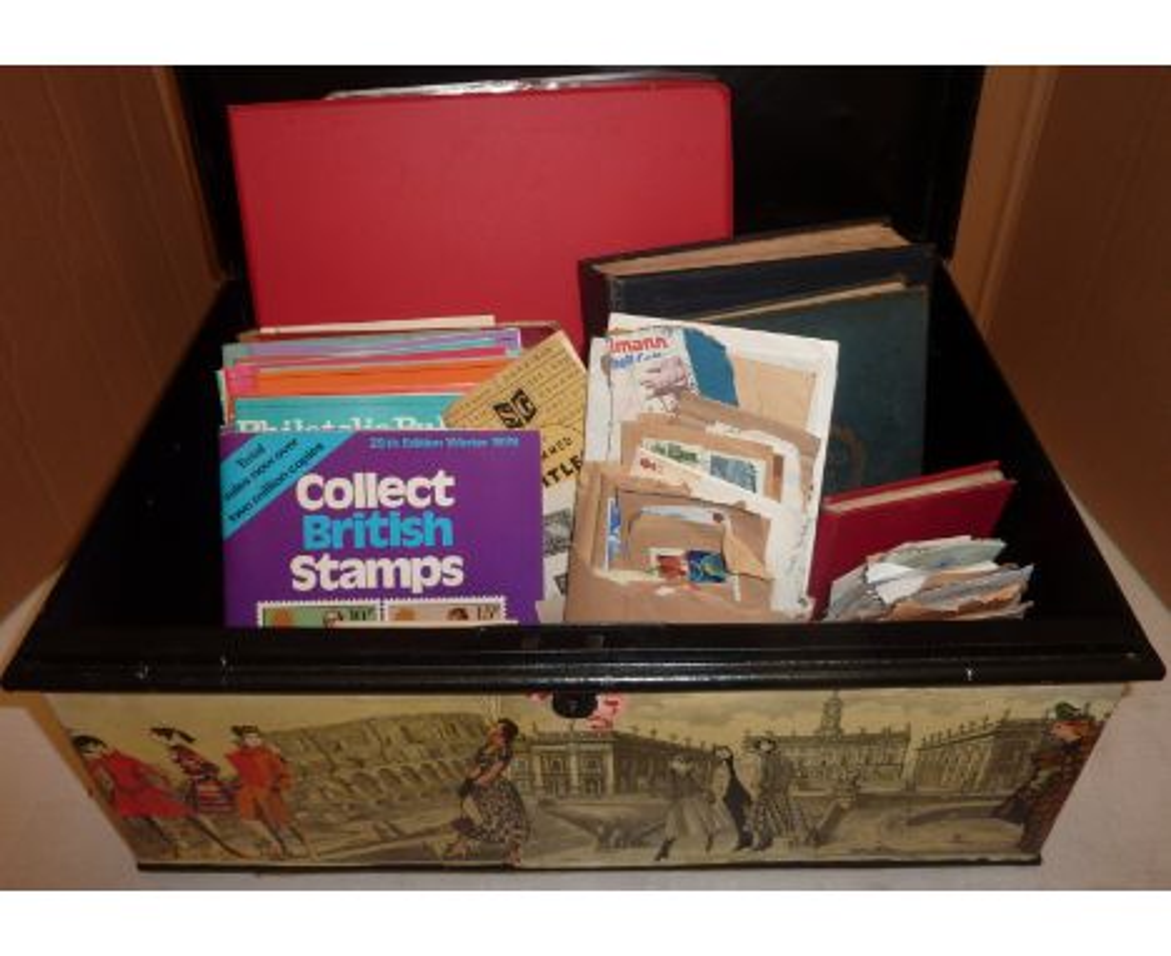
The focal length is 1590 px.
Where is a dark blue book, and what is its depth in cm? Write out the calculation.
Location: (749, 271)
Endpoints: (581, 294), (932, 246)
Size in the image = √((932 - 581)² + (294 - 246)²) = 354 px
Actual size ≈ 17.4 cm
Distance from the camera = focal length · actual size / size in the image = 1590 · 17.4 / 354 = 78.2 cm
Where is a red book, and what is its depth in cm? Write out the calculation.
Location: (471, 198)
Endpoints: (246, 223), (726, 163)
Size in the image = √((726 - 246)² + (223 - 163)²) = 484 px
Actual size ≈ 25.3 cm
Distance from the camera = focal length · actual size / size in the image = 1590 · 25.3 / 484 = 83.1 cm
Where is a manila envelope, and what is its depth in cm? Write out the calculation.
Location: (636, 589)
Endpoints: (574, 539), (781, 621)
Size in the image = √((781 - 574)² + (621 - 539)²) = 223 px
Actual size ≈ 10.5 cm
Distance from the camera = focal length · actual size / size in the image = 1590 · 10.5 / 223 = 74.9 cm
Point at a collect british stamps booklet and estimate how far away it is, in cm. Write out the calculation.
Location: (381, 526)
Endpoints: (223, 529), (541, 526)
Size in the image = √((541 - 223)² + (529 - 526)²) = 318 px
Actual size ≈ 15.5 cm
Distance from the camera = focal length · actual size / size in the image = 1590 · 15.5 / 318 = 77.5 cm
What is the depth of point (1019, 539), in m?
0.769
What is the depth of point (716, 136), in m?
0.822
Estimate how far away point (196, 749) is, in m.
0.689
